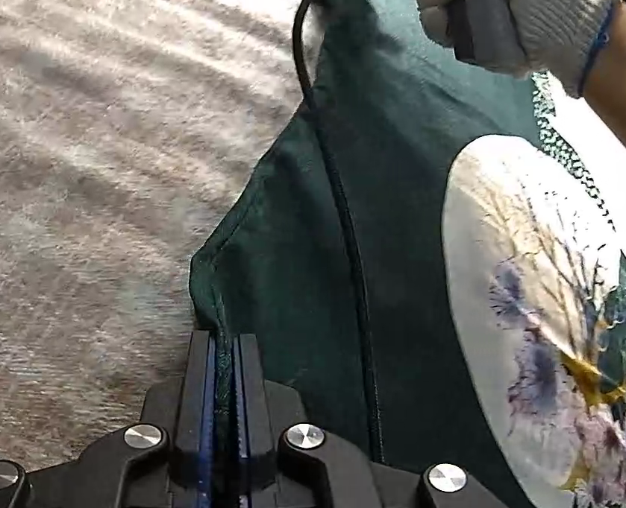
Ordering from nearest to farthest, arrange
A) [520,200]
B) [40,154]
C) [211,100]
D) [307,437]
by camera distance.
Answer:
[307,437]
[40,154]
[211,100]
[520,200]

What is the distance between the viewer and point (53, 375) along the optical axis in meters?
0.125

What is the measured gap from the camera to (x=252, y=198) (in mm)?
186

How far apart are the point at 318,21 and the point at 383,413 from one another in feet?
0.775

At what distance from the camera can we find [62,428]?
0.390 feet

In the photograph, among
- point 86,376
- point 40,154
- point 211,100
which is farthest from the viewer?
point 211,100

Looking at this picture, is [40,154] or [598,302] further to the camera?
[598,302]

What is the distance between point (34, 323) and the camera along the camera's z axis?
12.8 cm

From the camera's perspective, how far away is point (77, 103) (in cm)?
17.2

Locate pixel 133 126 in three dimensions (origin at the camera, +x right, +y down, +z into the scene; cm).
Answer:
(-7.5, -5.5, 17.9)

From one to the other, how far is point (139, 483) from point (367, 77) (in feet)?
0.831

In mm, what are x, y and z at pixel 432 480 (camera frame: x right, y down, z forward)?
(22, 38, 70)

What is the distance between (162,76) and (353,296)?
0.134 meters

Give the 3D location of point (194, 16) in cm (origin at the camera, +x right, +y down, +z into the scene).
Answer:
(-6.2, -13.5, 23.0)

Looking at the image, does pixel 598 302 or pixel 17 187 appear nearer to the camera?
pixel 17 187

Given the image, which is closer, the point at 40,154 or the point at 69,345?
the point at 69,345

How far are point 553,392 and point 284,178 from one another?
187mm

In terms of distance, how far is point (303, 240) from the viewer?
0.614ft

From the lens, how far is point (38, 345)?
0.414 feet

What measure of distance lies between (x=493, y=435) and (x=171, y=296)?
156mm

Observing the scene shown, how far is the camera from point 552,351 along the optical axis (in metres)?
0.238

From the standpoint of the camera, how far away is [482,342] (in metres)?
0.212

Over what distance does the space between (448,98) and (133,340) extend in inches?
10.23
